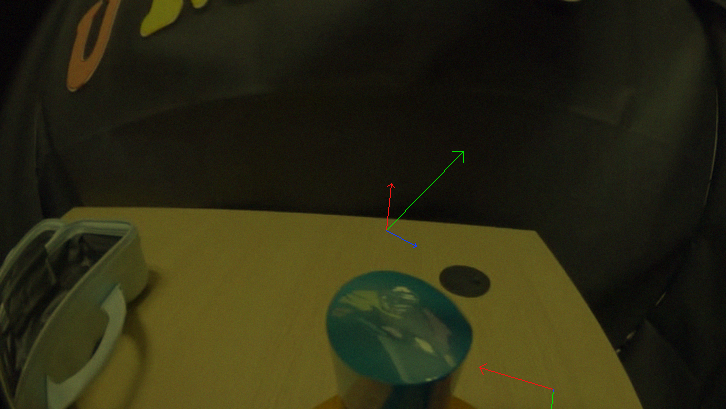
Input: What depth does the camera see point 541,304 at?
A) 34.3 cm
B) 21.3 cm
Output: A) 34.3 cm
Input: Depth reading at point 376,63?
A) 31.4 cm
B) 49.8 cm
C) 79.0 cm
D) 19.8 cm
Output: B) 49.8 cm
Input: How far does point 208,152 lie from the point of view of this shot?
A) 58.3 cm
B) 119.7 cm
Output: A) 58.3 cm
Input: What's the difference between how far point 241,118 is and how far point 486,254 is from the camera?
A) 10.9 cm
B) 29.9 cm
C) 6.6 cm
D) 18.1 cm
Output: A) 10.9 cm
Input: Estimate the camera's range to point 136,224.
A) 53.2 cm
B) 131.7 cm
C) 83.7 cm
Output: A) 53.2 cm
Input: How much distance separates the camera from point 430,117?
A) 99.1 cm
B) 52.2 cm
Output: B) 52.2 cm
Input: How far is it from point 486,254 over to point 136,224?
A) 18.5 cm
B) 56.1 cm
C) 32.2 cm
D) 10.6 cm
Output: B) 56.1 cm
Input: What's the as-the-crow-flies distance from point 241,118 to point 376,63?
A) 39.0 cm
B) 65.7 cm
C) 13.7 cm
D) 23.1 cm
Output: D) 23.1 cm
